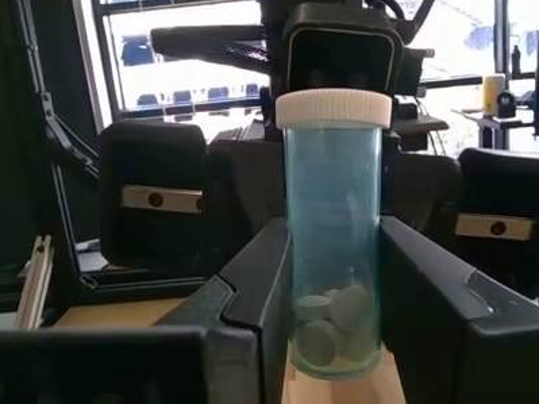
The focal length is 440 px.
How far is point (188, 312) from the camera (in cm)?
6.2
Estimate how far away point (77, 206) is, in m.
0.617
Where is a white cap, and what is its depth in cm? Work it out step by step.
Pixel: (320, 104)
Edges: (276, 108), (391, 108)
Apparent span = 391 − 276 = 115 px
True span ≈ 2.6 cm
Distance = focal length × true span ÷ apparent span = 440 × 2.6 ÷ 115 = 9.9 cm
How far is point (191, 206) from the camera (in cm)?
18.6
